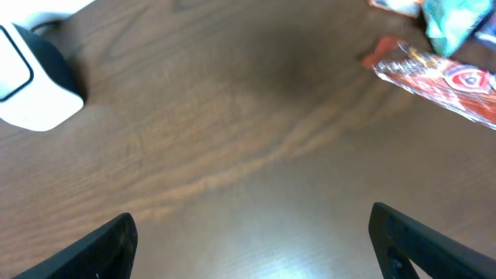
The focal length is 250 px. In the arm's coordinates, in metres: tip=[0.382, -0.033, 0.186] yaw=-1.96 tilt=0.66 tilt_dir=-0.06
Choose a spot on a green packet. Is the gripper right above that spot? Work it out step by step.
Green packet: at (453, 16)
Going straight down, the gripper lands at: (289, 202)
Gap right in the picture ≈ 0.153 m
Gap up in the picture ≈ 0.167 m
Picture right, in the arm's axes = (cos(yaw), sin(yaw)) = (cos(-1.96), sin(-1.96)) = (-0.379, -0.925)
Picture up, in the arm's axes = (-sin(yaw), cos(yaw)) = (0.925, -0.379)
Move = gap right * picture right + gap up * picture up = 0.153 * (-0.379, -0.925) + 0.167 * (0.925, -0.379) = (0.096, -0.205) m
New position = tip + move = (0.382, -0.033) + (0.096, -0.205) = (0.478, -0.238) m
Length of the move = sqrt(0.096^2 + (-0.205)^2) = 0.226 m
Lined up (within 0.02 m)? 0.226 >= 0.02, so no
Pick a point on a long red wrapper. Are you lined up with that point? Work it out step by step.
Long red wrapper: at (453, 84)
Going straight down, the gripper lands at: (289, 202)
Gap right in the picture ≈ 0.159 m
Gap up in the picture ≈ 0.113 m
Picture right, in the arm's axes = (cos(yaw), sin(yaw)) = (cos(-1.96), sin(-1.96)) = (-0.379, -0.925)
Picture up, in the arm's axes = (-sin(yaw), cos(yaw)) = (0.925, -0.379)
Move = gap right * picture right + gap up * picture up = 0.159 * (-0.379, -0.925) + 0.113 * (0.925, -0.379) = (0.044, -0.190) m
New position = tip + move = (0.382, -0.033) + (0.044, -0.190) = (0.426, -0.223) m
Length of the move = sqrt(0.044^2 + (-0.190)^2) = 0.195 m
Lined up (within 0.02 m)? 0.195 >= 0.02, so no
